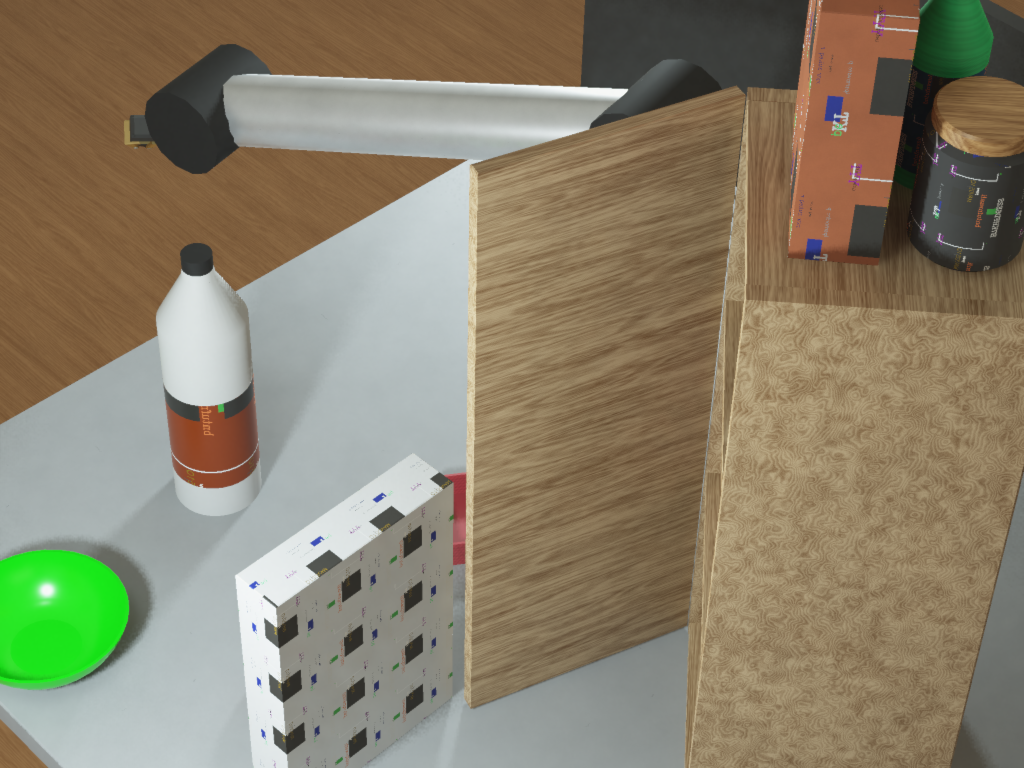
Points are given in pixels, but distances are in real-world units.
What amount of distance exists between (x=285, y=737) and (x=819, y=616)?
1.561 ft

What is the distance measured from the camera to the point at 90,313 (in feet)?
12.37

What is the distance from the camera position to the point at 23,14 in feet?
14.35

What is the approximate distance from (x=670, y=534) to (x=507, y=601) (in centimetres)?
16.9

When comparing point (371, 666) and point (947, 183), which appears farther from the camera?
point (371, 666)

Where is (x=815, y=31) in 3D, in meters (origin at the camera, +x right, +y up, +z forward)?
(0.205, 0.238, 1.573)

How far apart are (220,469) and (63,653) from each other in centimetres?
23.9

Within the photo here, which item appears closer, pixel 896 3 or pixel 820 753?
pixel 896 3

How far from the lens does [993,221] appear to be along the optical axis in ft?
5.34

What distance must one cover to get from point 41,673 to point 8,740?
1001 millimetres

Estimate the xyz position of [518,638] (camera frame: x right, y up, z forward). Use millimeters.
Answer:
(6, -234, 2140)

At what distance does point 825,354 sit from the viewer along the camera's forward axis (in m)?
1.67

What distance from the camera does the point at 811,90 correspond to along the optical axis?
157.2cm

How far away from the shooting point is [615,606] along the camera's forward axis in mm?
2180

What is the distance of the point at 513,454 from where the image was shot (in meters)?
1.97

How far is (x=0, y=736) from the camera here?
3150mm

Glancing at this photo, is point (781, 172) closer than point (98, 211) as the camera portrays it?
Yes

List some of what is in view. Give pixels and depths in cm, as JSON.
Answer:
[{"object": "bowl", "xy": [57, 617], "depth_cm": 224.6}, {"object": "box", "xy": [351, 624], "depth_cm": 198.4}]
